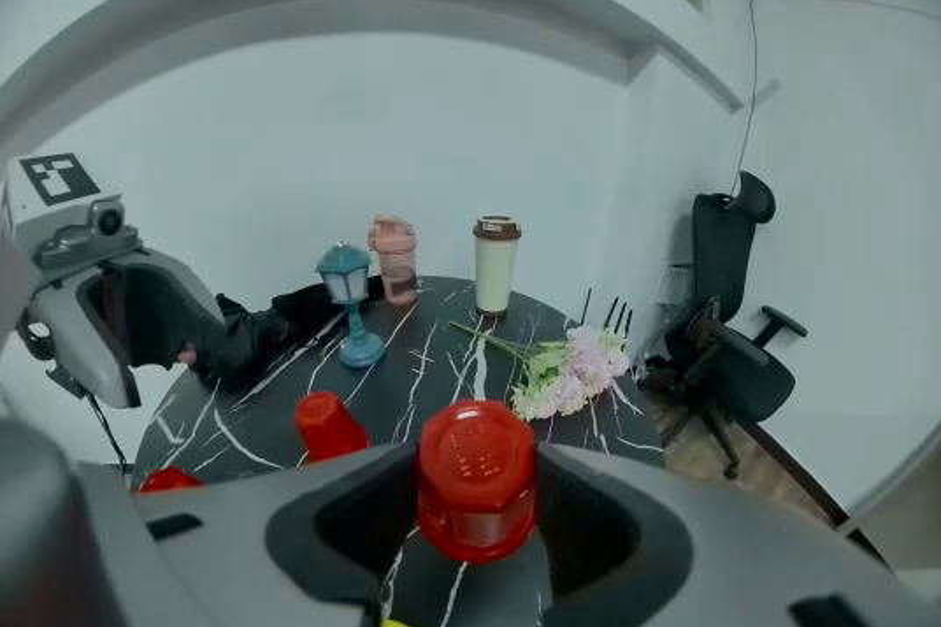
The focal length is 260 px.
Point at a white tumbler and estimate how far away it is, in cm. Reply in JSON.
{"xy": [495, 232], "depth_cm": 44.1}
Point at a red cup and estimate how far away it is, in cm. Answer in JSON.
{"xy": [474, 448], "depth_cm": 10.6}
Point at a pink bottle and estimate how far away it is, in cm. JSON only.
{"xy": [390, 236], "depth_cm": 50.2}
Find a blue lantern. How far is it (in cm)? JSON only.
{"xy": [343, 266], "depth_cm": 32.1}
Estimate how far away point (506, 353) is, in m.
0.44
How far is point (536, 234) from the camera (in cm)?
82.1
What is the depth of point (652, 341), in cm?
125.5
